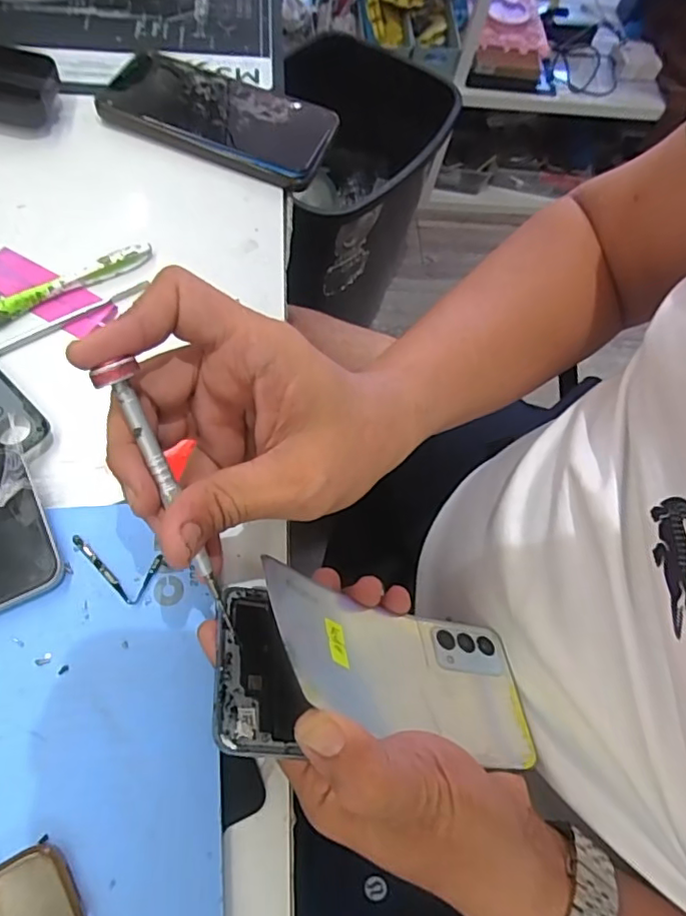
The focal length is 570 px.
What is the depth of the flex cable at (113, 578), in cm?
27.5
